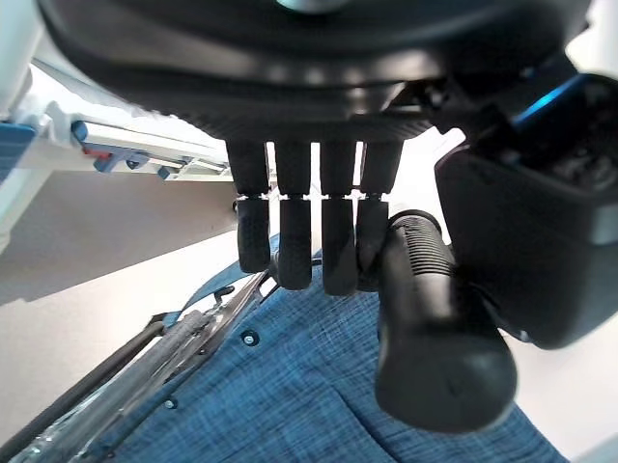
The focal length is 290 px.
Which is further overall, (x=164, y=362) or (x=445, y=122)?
(x=164, y=362)

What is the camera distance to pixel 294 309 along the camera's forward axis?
0.524ft

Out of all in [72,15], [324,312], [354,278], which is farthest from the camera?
[324,312]

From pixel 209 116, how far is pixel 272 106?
0.049 feet

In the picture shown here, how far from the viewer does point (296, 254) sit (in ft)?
0.371

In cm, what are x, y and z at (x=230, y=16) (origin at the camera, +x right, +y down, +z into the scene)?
(-1.4, -3.3, 4.3)

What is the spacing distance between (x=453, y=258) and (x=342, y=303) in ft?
0.250

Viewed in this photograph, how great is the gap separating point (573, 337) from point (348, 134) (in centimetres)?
6.6

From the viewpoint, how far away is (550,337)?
2.41 inches

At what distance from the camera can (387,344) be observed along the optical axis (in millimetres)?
68

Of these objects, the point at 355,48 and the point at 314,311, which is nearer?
the point at 355,48

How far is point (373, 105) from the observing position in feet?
0.206

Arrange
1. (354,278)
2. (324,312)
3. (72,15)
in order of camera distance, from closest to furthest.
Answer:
(72,15), (354,278), (324,312)

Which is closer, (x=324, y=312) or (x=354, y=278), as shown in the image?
(x=354, y=278)

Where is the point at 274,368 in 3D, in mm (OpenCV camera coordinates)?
(-27, 69, 159)

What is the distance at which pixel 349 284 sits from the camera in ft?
0.348

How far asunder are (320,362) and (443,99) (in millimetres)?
135

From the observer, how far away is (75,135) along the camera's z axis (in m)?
0.308

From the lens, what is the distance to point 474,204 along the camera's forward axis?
62 millimetres

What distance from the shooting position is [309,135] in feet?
0.259

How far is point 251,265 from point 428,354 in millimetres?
76

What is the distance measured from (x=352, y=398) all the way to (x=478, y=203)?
0.133m

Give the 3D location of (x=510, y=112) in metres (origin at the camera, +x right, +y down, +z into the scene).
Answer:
(0.033, -0.023, 0.051)
